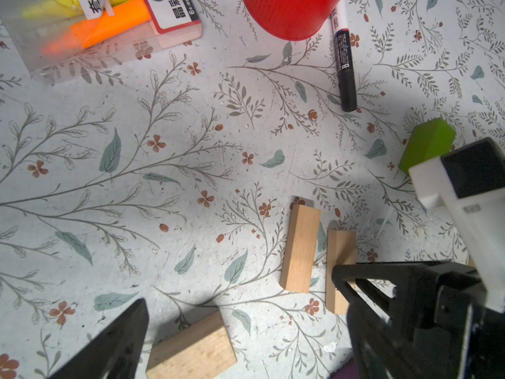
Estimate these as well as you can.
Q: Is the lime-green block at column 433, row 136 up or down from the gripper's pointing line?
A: up
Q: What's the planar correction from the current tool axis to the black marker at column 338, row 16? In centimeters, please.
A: 10.5 centimeters right, then 14.2 centimeters up
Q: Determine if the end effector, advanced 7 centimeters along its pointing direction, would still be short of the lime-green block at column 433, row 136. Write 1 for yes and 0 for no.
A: 1
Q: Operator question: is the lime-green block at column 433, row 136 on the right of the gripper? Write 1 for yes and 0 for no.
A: 1
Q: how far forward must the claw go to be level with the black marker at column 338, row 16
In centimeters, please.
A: 23.0 centimeters
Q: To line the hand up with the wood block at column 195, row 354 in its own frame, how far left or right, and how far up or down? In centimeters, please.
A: 3.8 centimeters left, then 8.8 centimeters down
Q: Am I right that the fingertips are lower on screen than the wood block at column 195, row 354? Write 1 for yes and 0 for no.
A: 0
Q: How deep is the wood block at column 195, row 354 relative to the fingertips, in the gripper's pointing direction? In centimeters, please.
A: 3.1 centimeters
